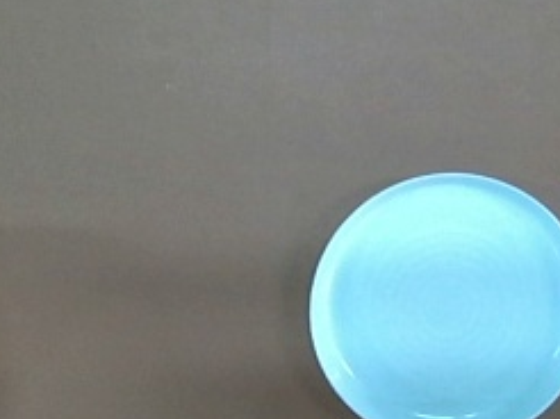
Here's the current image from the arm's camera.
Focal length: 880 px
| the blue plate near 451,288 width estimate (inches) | 7.2 |
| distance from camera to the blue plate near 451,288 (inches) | 23.3 |
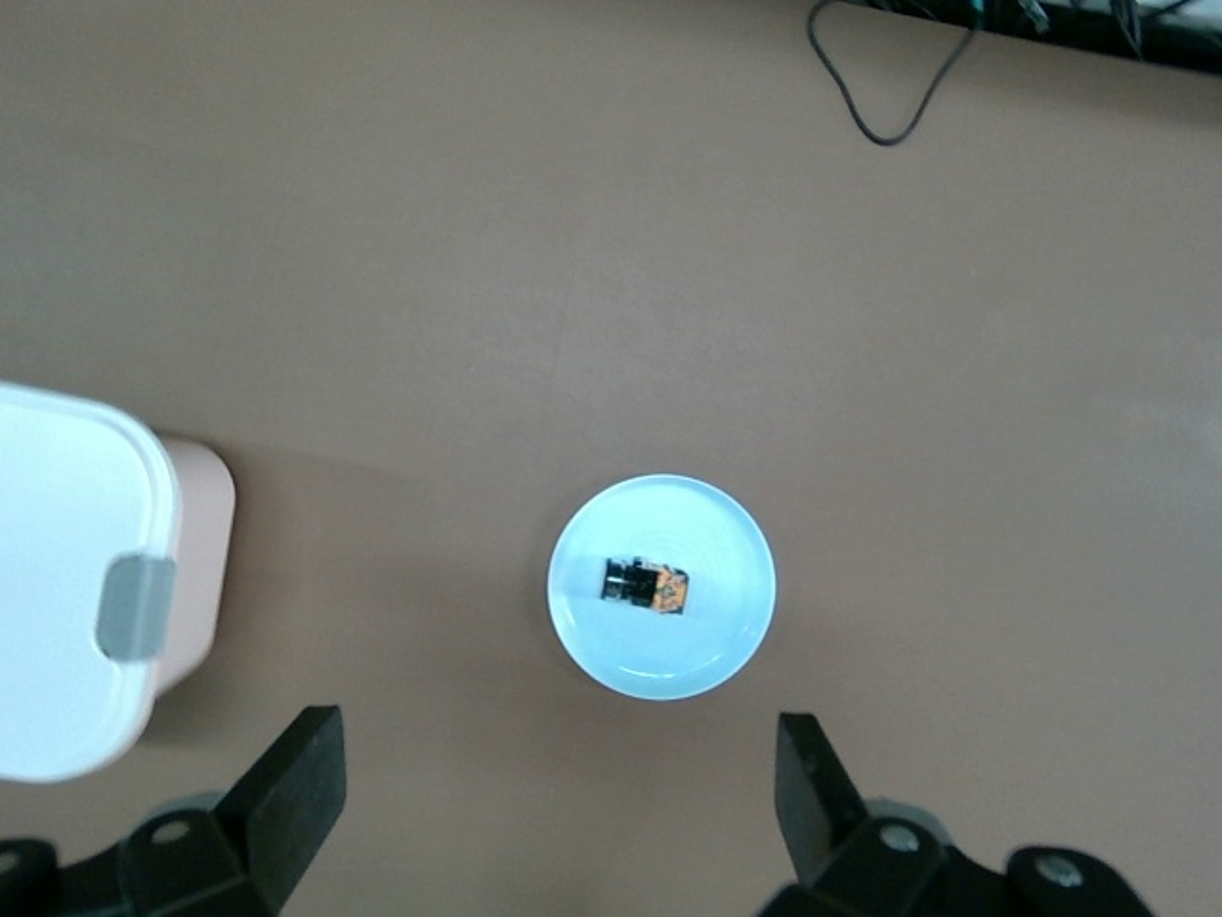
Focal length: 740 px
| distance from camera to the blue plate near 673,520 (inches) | 24.1 |
